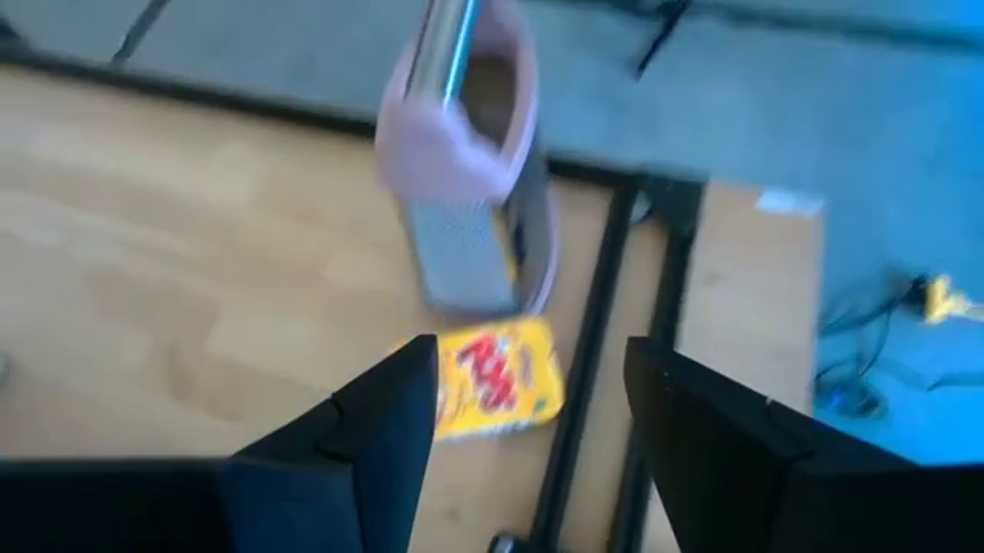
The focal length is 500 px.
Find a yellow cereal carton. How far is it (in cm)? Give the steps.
Pixel: (500, 394)
Opposite edges: (485, 327), (502, 430)
Size in pixels = √((502 − 485)² + (430 − 327)²) = 104 px
Real size ≈ 7.7 cm
Distance = focal length × real size ÷ size in pixels = 500 × 7.7 ÷ 104 = 37.0 cm
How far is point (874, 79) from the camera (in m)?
1.545
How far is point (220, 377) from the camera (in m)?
0.427
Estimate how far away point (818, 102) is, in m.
1.525
